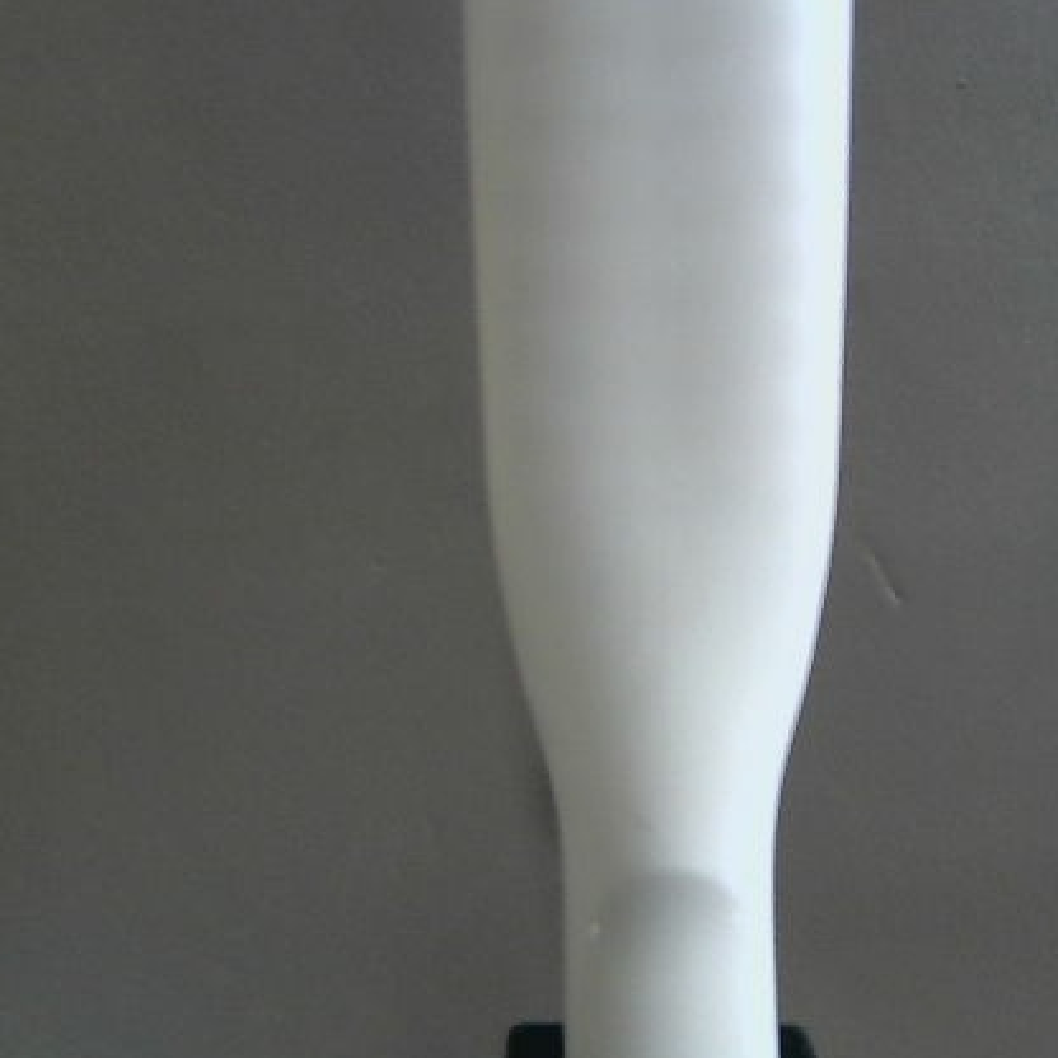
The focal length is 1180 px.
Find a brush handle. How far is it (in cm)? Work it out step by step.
Pixel: (654, 1)
Edges: (489, 465), (835, 465)
Span in pixels = 835 - 489 = 346 px
Physical span ≈ 3.5 cm
Depth = focal length × physical span / span in pixels = 1180 × 3.5 / 346 = 11.9 cm
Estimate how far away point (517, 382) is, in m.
0.116
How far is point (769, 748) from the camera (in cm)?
11.8
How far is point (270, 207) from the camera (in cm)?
27.4
